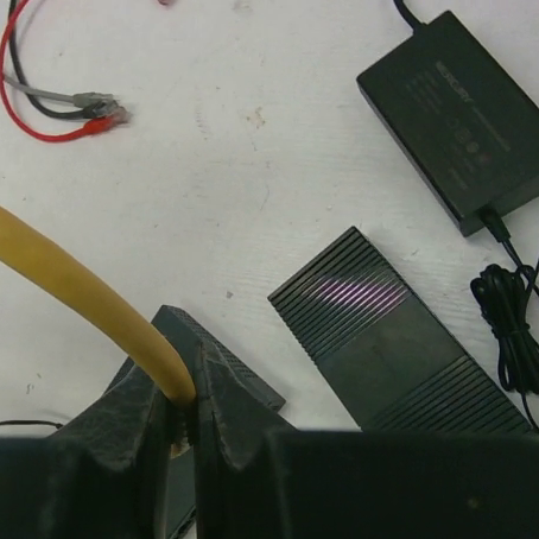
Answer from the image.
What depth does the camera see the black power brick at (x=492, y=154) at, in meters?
approx. 0.249 m
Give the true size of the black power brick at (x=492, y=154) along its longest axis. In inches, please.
approx. 4.3 in
